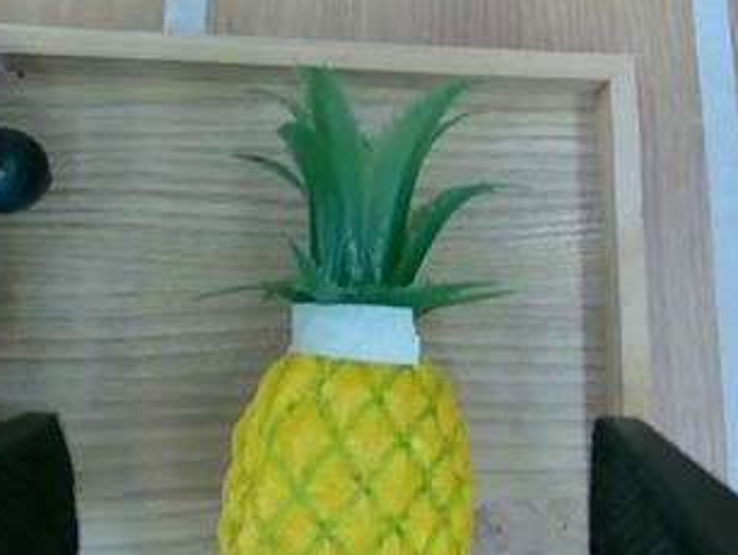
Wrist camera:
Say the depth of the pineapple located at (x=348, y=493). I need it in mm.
The pineapple located at (x=348, y=493) sits about 199 millimeters away.
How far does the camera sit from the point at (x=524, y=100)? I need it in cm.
Around 26.9 centimeters.
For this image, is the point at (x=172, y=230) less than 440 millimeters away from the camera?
Yes
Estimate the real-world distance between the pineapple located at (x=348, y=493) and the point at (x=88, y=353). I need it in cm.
Roughly 9.4 centimeters in a straight line.
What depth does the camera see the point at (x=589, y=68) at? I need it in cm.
About 25.6 centimeters.
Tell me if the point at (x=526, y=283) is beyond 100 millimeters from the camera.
Yes
